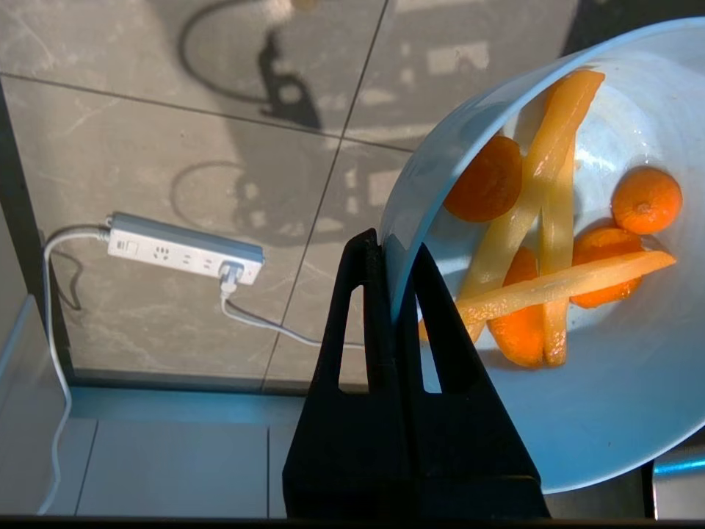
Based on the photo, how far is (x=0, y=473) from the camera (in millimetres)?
550

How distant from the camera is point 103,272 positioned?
726 mm

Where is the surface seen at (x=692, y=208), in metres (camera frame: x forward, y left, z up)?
(0.141, -0.100, 0.016)

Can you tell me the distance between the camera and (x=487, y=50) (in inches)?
21.12

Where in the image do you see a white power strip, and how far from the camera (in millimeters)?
[184, 249], 668 millimeters

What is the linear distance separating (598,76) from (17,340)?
0.66 meters

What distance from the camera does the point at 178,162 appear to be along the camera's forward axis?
59.5 cm

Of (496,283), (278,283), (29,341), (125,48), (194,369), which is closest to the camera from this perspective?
(496,283)

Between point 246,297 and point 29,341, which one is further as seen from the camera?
point 246,297

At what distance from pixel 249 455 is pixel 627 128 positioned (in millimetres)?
939

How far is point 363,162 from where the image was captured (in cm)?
62.6

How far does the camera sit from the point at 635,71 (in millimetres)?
121

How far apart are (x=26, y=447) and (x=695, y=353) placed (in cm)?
75.6

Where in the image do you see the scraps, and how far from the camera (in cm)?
(556, 243), 14.0 cm

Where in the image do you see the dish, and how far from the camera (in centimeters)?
(695, 353), 14.3 centimeters

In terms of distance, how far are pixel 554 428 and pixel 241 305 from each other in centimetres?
72.6

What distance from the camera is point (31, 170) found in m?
0.58

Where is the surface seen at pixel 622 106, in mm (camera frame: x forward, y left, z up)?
(135, -76, 44)

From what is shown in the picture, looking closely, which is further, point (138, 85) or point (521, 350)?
point (138, 85)

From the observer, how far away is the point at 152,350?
2.971 feet
